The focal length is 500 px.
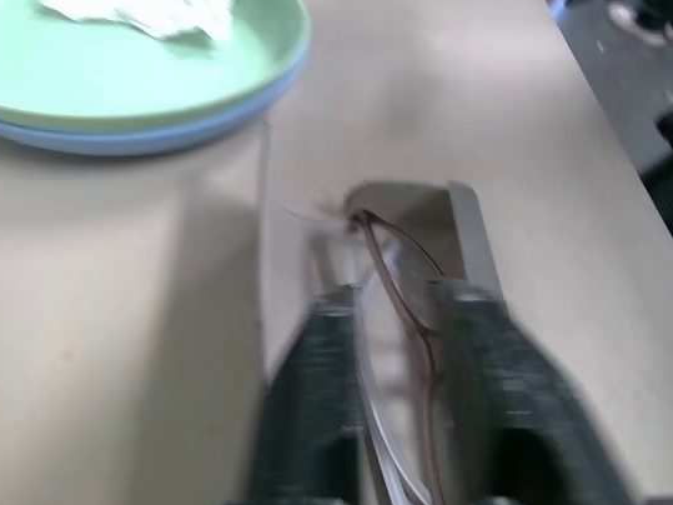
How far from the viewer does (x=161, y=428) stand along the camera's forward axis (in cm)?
15.1

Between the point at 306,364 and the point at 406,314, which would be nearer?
the point at 306,364

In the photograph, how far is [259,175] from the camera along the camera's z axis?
0.719ft

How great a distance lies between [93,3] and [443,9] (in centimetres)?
22.3

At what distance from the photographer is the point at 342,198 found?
22.0 cm

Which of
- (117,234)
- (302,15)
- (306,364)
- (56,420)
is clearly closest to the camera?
(306,364)

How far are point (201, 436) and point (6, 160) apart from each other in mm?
140

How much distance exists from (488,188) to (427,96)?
0.233 feet

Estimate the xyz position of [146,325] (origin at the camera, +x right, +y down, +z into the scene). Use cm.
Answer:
(-6.5, 2.5, 16.9)

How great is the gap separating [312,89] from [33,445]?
7.89 inches

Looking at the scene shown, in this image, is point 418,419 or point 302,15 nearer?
point 418,419

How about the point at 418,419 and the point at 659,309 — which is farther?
the point at 659,309

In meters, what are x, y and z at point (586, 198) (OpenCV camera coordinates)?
(0.128, -0.028, 0.248)

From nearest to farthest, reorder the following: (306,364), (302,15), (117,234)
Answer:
(306,364) < (117,234) < (302,15)

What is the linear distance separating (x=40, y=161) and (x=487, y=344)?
0.657ft

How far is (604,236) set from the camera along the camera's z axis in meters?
0.234

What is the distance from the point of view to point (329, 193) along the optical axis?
0.220 metres

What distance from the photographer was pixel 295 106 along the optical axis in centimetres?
25.0

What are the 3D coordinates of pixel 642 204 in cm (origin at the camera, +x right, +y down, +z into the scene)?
(16.0, -2.5, 25.3)

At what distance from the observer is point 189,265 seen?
18.7 centimetres

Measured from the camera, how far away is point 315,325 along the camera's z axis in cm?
8.3

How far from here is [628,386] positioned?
0.622 feet

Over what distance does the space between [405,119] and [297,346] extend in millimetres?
207
